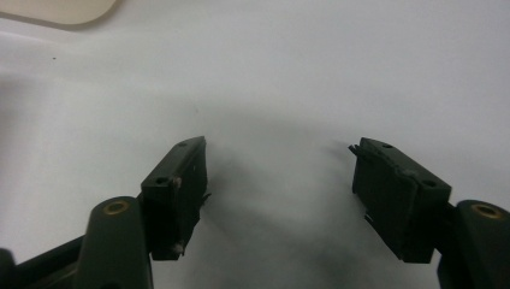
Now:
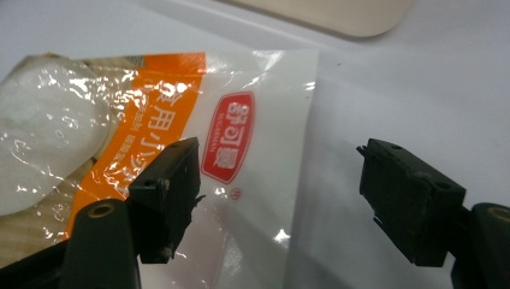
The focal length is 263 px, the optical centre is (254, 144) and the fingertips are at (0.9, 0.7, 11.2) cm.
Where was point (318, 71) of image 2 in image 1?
[26, 69]
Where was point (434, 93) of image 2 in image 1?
[151, 72]
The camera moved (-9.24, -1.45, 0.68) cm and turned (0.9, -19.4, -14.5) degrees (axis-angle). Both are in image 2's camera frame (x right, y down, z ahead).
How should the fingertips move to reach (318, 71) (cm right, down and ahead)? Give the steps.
In image 1: (26, 69)
Lens distortion: small
Without the rotation = (26, 69) rotated by (-0.9, 19.4, 14.5) degrees = (169, 52)
Shift in x = 169 - 318 = -149 px
Pixels from centre = 169 - 254 = -85 px
Depth = (focal length * move right - pixels from centre * move ahead) / shift = (263 * (-9.24) - (-85) * 0.68) / (-149) = (-2430.12 - (-57.8)) / (-149) = -2372.32 / (-149) = 15.9 cm
Right of the camera = (x - centre x) * depth / focal length = (318 - 254) * 15.9 / 263 = 3.9 cm
Down from the camera = (y - centre y) * depth / focal length = (71 - 144) * 15.9 / 263 = -4.4 cm
From the fingertips = (right, down, depth) - fingertips = (3.9, -4.4, 15.9) - (0.9, 0.7, 11.2) = (3.0, -5.1, 4.7) cm
Between the fingers? no
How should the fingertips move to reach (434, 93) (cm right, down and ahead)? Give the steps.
In image 1: (151, 72)
Lens distortion: small
Without the rotation = (151, 72) rotated by (-0.9, 19.4, 14.5) degrees = (263, 69)
Shift in x = 263 - 434 = -171 px
Pixels from centre = 263 - 254 = 9 px
Depth = (focal length * move right - pixels from centre * move ahead) / shift = (263 * (-9.24) - 9 * 0.68) / (-171) = (-2430.12 - 6.12) / (-171) = -2436.24 / (-171) = 14.2 cm
Right of the camera = (x - centre x) * depth / focal length = (434 - 254) * 14.2 / 263 = 9.7 cm
Down from the camera = (y - centre y) * depth / focal length = (93 - 144) * 14.2 / 263 = -2.8 cm
From the fingertips = (right, down, depth) - fingertips = (9.7, -2.8, 14.2) - (0.9, 0.7, 11.2) = (8.8, -3.5, 3.0) cm
Between the fingers? no
